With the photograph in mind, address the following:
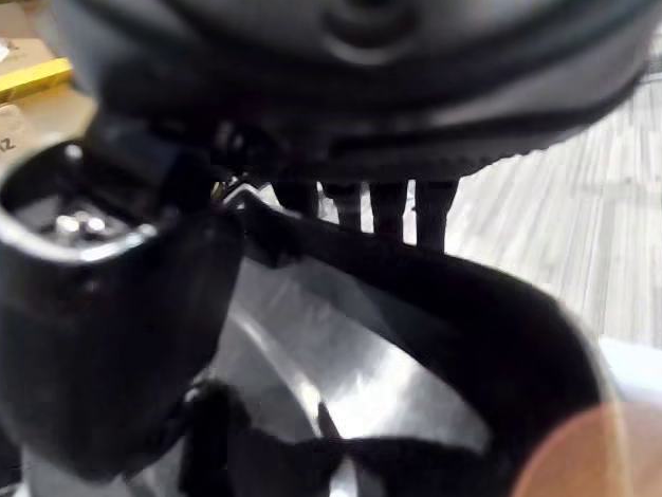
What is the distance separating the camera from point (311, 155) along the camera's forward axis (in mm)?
61

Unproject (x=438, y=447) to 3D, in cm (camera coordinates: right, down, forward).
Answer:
(3.0, 5.6, 8.9)

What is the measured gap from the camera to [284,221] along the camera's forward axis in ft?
0.38

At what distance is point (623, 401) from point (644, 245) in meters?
0.89

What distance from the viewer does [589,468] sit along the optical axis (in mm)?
69

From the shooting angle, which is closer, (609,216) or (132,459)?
(132,459)

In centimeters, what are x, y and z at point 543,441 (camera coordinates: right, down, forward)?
(5.5, 5.0, 8.1)

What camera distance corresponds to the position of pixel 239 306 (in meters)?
0.15

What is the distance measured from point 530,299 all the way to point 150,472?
0.363 ft

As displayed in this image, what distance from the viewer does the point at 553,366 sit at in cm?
8.7

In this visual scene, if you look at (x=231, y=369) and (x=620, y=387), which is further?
(x=231, y=369)

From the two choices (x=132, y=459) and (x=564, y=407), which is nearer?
(x=132, y=459)

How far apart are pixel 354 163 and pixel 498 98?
0.03 meters

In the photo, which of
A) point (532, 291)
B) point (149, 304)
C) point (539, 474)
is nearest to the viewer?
point (149, 304)

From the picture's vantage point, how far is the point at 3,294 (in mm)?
40

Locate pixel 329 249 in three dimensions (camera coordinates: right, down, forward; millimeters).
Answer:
(0, 0, 111)

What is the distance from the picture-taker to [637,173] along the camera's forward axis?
2.834 feet

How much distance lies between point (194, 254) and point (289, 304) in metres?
0.09

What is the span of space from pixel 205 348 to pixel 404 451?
6.8 centimetres

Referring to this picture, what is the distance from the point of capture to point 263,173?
65mm

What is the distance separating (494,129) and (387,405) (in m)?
0.09

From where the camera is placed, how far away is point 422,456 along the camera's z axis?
9.0cm

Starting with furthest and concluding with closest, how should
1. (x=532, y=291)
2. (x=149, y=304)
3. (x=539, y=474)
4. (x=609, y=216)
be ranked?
(x=609, y=216) > (x=532, y=291) > (x=539, y=474) > (x=149, y=304)
